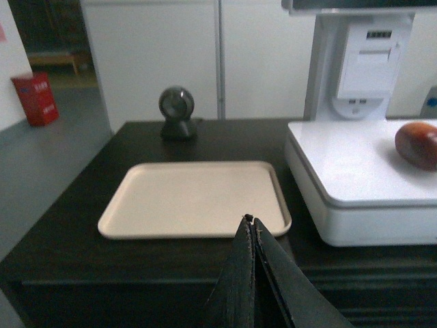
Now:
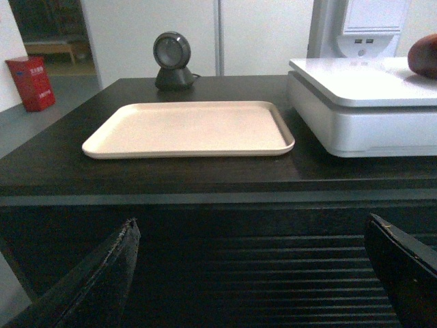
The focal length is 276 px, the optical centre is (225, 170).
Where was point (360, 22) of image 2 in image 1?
[353, 87]
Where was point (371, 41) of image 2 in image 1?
[364, 101]
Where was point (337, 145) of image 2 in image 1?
[329, 236]
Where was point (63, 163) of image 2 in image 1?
[82, 243]
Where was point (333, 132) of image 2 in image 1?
[325, 224]
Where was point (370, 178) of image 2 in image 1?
[358, 267]
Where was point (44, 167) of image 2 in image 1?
[65, 247]
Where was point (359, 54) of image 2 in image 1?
[353, 112]
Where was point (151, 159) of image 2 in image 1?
[162, 238]
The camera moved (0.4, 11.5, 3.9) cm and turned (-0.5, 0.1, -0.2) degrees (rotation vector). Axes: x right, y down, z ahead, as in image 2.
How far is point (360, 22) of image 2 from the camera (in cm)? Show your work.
Same point in image 1: (353, 87)
Lens distortion: small
Corrected for the turn = (353, 87) rotated by (0.5, -0.1, 0.2) degrees = (353, 85)
Disparity in y = 85 − 22 = 63 px
Pixels from centre = 85 − 170 = -85 px
Depth = (focal length × move down − pixels from centre × move ahead) / disparity = (276 × 11.5 − (-85) × 3.9) / 63 = (3174 − (-331.5)) / 63 = 3505.5 / 63 = 55.6 cm
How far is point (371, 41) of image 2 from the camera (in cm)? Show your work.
Same point in image 1: (364, 101)
Lens distortion: small
Corrected for the turn = (364, 101) rotated by (0.5, -0.1, 0.2) degrees = (364, 99)
Disparity in y = 99 − 41 = 58 px
Pixels from centre = 99 − 170 = -71 px
Depth = (focal length × move down − pixels from centre × move ahead) / disparity = (276 × 11.5 − (-71) × 3.9) / 58 = (3174 − (-276.9)) / 58 = 3450.9 / 58 = 59.5 cm
